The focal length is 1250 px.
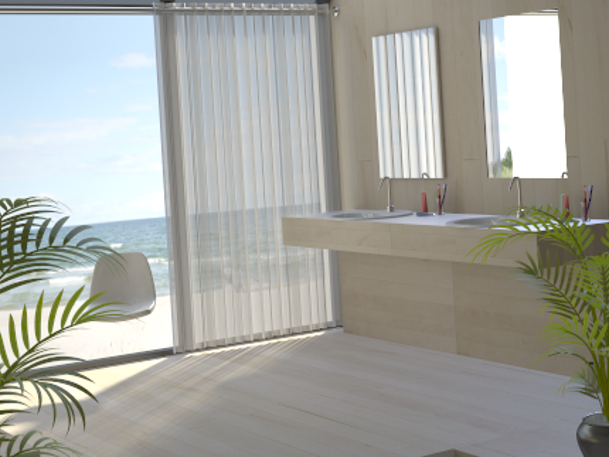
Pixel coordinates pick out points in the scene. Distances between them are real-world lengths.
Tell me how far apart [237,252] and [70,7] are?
1.76 meters

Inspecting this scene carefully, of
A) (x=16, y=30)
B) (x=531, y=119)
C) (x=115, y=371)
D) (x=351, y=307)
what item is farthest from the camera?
(x=16, y=30)

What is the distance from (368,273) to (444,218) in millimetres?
1038

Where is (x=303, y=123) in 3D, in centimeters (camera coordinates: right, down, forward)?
(0, -67, 795)

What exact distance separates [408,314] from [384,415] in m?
1.75

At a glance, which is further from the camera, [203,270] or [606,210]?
[203,270]

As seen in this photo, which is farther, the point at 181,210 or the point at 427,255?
the point at 181,210

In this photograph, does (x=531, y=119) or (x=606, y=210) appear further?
(x=531, y=119)

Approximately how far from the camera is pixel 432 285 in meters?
7.15

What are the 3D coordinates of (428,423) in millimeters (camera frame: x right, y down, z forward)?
(540, 843, 5475)

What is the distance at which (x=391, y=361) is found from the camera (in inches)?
274

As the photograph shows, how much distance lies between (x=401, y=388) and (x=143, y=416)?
1.24 m

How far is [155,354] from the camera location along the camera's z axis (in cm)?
762

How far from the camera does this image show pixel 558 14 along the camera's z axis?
6.20 m

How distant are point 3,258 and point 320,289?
4709 mm

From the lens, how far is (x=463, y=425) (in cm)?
540

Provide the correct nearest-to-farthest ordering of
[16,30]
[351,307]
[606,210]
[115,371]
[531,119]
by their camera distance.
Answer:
[606,210]
[531,119]
[115,371]
[351,307]
[16,30]

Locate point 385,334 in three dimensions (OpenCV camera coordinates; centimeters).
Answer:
(50, 64, 763)

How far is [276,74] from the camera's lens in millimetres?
7887

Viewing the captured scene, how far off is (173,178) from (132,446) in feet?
7.67

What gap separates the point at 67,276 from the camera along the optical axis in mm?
17619

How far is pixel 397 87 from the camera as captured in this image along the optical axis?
747cm

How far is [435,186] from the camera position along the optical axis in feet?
23.8
